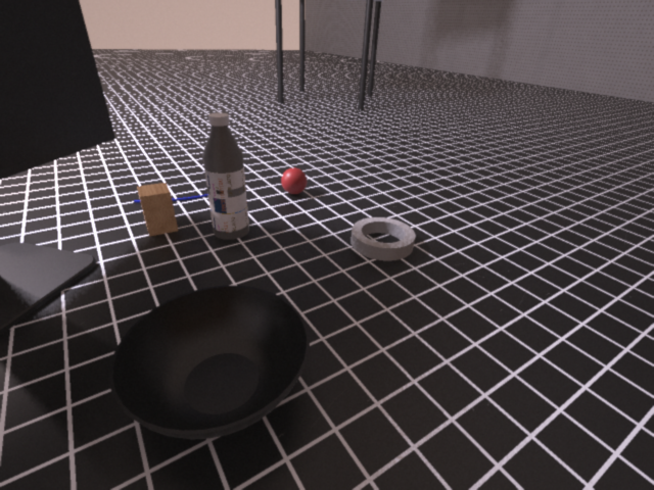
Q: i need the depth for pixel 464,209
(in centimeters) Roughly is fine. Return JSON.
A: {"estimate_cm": 77}
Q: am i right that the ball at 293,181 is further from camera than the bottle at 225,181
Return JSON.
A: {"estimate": true}
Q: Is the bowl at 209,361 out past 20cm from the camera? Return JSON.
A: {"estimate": true}
